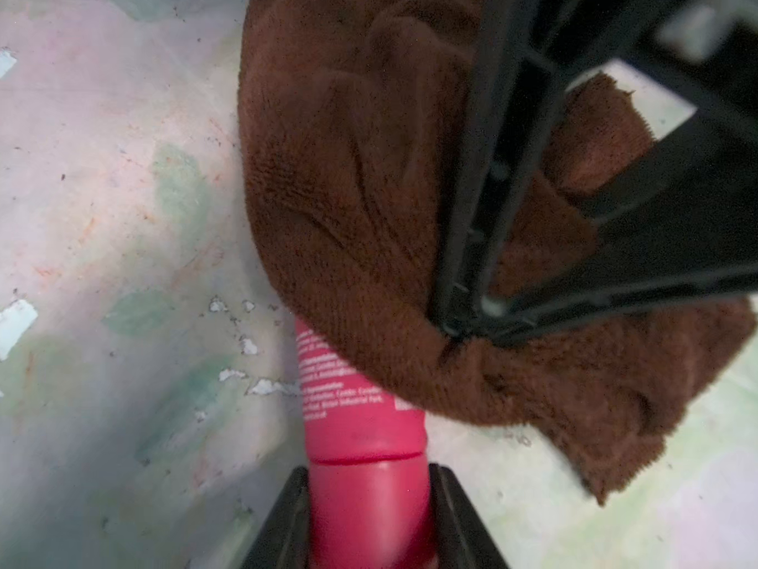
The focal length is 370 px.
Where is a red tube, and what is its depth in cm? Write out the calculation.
Position in the image: (365, 434)
Edges: (306, 447), (426, 439)
Apparent size = sqrt((426 - 306)**2 + (447 - 439)**2) = 120 px
Real size ~ 2.6 cm
Depth = focal length * real size / apparent size = 370 * 2.6 / 120 = 8.0 cm
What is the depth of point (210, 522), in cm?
9.8
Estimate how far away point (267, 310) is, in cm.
11.2
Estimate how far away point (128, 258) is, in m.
0.116
